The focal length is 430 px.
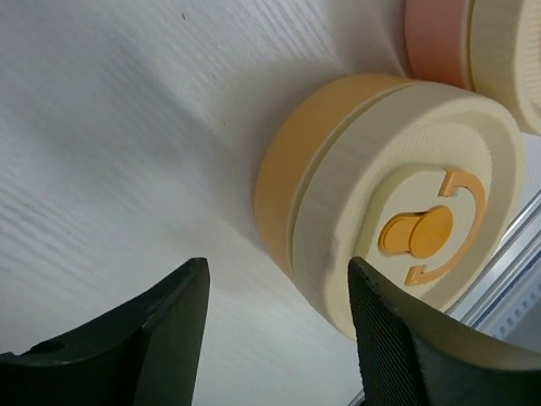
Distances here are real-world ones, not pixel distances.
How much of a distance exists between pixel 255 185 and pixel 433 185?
0.081 metres

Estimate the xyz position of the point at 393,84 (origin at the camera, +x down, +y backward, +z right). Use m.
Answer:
(-0.048, -0.171, 0.049)

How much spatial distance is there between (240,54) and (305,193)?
6.3 centimetres

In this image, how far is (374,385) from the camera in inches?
4.26

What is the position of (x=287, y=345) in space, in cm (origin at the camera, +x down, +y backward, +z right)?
(8.9, -26.4, 1.1)

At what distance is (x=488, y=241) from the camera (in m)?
0.208

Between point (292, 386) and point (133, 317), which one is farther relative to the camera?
point (292, 386)

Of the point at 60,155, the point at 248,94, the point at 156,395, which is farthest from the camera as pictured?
the point at 248,94

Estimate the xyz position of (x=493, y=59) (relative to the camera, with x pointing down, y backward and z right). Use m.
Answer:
(-0.057, -0.169, 0.089)

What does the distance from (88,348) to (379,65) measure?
188 millimetres

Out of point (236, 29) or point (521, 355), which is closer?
point (521, 355)

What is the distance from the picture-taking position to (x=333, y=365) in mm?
296

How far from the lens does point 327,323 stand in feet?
0.897

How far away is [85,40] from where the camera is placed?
14.7cm

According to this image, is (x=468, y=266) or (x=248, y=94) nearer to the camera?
(x=248, y=94)

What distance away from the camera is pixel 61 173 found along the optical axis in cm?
16.0

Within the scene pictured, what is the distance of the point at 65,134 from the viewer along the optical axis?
155mm

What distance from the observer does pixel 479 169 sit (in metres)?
0.182

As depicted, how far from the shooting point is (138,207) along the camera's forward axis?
0.180 m

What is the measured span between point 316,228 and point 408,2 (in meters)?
0.121

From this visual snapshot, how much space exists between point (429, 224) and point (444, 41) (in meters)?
0.080

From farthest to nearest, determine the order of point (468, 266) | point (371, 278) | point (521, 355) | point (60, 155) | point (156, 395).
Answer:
point (468, 266) → point (60, 155) → point (371, 278) → point (156, 395) → point (521, 355)

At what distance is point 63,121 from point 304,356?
20.3cm
